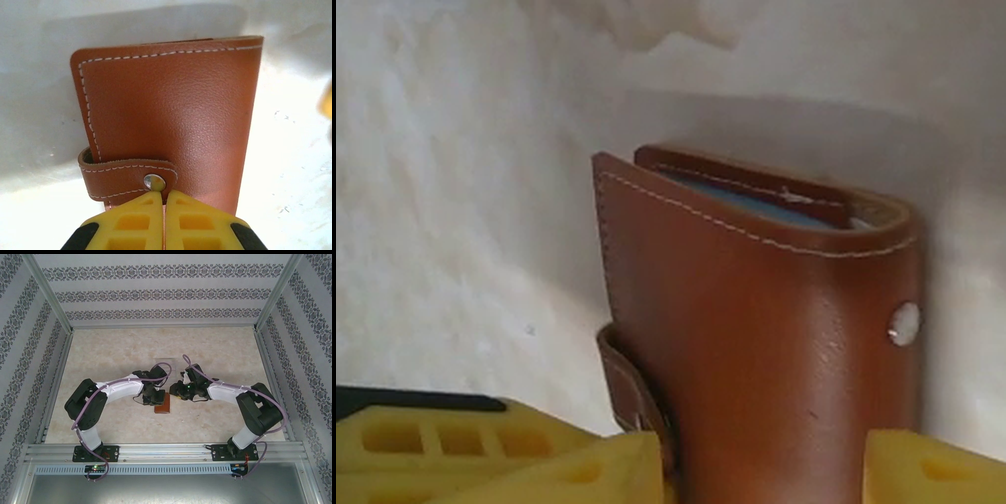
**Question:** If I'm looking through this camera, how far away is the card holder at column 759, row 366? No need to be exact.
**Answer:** The card holder at column 759, row 366 appears at a camera distance of 13 cm.

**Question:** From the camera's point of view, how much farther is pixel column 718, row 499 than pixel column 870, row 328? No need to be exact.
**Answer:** Compared with pixel column 870, row 328, pixel column 718, row 499 is farther from the lens by 3 cm.

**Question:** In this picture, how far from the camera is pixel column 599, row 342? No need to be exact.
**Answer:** The estimated depth of pixel column 599, row 342 from the camera is 18 cm.

